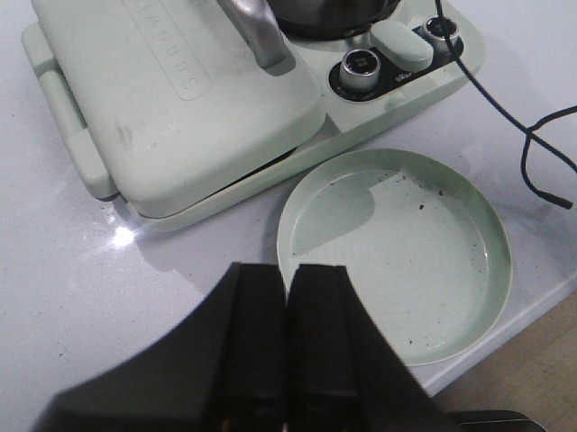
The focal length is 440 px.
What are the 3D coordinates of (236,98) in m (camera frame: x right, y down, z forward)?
(-0.038, -0.071, 0.320)

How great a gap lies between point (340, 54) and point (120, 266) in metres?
0.267

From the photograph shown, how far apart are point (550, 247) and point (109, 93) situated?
1.230 feet

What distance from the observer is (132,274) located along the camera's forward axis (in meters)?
0.366

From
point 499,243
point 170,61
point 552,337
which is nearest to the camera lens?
point 170,61

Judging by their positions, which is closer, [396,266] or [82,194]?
[396,266]

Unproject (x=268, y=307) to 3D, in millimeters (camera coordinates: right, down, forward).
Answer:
(-4, 24, 94)

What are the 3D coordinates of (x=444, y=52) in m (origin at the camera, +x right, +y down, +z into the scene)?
(0.139, -0.128, 0.396)

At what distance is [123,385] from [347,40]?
392 millimetres

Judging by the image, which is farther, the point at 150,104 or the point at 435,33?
the point at 435,33

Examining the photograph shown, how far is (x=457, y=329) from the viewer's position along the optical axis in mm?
338

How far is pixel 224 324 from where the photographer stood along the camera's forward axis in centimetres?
8.4

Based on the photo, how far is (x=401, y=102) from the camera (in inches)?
14.87

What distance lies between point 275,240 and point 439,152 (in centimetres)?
17.9

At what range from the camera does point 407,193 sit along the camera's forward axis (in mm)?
397

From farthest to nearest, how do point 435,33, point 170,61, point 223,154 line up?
point 435,33 → point 170,61 → point 223,154

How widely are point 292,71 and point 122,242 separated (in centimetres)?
20.3

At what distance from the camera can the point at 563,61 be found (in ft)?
1.561

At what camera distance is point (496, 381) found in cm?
104.1

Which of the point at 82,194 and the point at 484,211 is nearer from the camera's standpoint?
the point at 484,211

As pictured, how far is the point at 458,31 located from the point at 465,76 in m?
0.039

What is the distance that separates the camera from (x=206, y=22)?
1.145 ft

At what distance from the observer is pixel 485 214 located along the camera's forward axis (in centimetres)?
37.5
